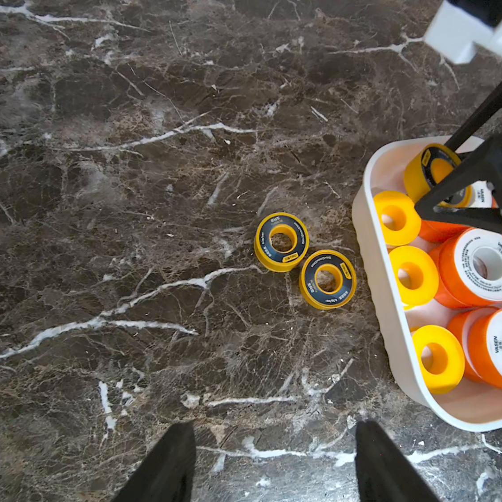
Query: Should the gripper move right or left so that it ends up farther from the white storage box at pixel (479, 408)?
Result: left
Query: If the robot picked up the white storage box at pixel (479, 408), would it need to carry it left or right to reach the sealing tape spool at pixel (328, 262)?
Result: left
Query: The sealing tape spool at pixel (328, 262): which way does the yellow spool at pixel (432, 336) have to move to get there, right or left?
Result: left
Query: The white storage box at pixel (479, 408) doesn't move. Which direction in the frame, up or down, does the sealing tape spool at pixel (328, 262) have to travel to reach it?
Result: down
